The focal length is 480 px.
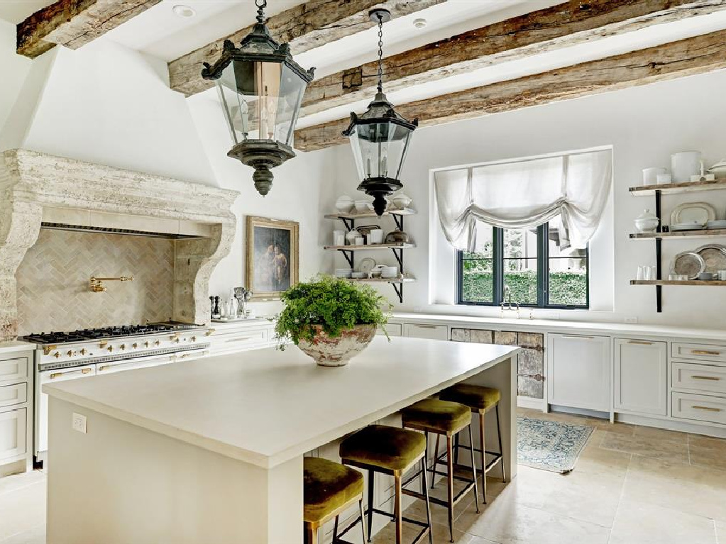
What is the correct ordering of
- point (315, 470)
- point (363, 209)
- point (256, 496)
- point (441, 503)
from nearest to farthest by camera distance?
point (256, 496)
point (315, 470)
point (441, 503)
point (363, 209)

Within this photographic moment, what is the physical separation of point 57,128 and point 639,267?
507 centimetres

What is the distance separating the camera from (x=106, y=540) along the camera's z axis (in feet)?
6.04

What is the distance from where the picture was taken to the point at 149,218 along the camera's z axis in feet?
13.5

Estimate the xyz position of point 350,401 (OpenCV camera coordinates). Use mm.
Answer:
(-47, 482, 1792)

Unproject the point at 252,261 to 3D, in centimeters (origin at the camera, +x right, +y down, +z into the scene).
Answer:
(-125, -12, 546)

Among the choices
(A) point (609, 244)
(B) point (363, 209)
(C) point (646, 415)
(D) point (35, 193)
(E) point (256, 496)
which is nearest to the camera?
(E) point (256, 496)

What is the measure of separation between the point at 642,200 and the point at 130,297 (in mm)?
4971

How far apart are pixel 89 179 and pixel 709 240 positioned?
5.26 m

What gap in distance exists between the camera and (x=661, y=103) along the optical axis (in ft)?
14.8

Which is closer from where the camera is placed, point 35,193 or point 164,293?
point 35,193

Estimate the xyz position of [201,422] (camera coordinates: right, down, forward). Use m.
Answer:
(-0.50, 0.47, 1.52)

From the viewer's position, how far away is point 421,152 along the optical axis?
601 centimetres

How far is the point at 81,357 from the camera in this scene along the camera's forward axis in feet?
11.7

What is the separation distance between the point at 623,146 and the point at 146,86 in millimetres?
4465

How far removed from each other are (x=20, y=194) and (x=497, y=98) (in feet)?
12.9

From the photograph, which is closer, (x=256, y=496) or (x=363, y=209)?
(x=256, y=496)

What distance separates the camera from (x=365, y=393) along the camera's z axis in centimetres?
191

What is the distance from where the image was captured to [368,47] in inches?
154

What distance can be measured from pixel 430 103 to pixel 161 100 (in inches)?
99.6

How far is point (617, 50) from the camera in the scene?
3.81 meters

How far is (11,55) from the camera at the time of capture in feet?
12.1

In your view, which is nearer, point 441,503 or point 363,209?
point 441,503
